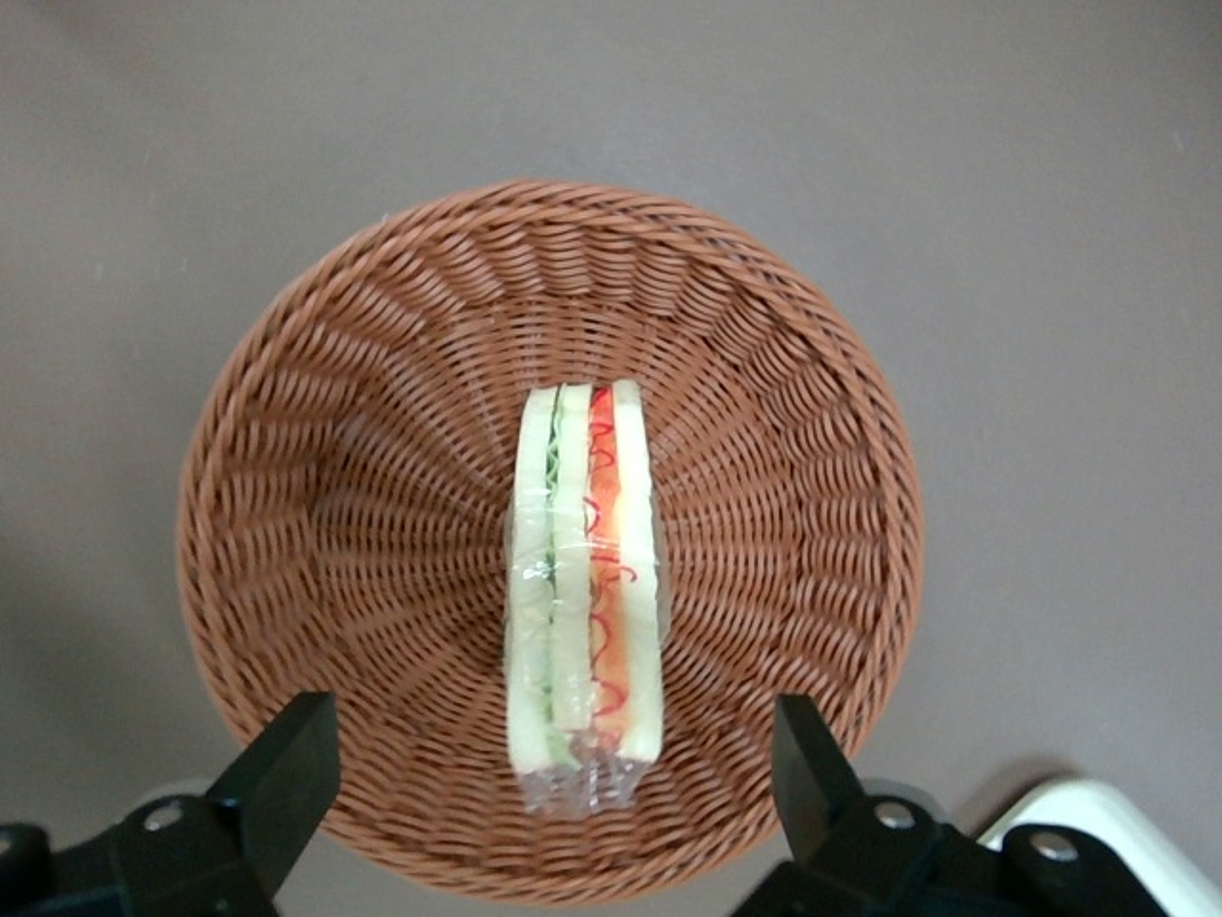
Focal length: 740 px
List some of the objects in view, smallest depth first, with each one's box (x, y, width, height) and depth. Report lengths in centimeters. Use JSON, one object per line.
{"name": "wrapped sandwich", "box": [506, 380, 162, 436], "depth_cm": 24.5}
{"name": "brown wicker basket", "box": [178, 181, 744, 723], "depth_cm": 32.4}
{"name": "white plastic object", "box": [980, 778, 242, 139], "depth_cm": 37.5}

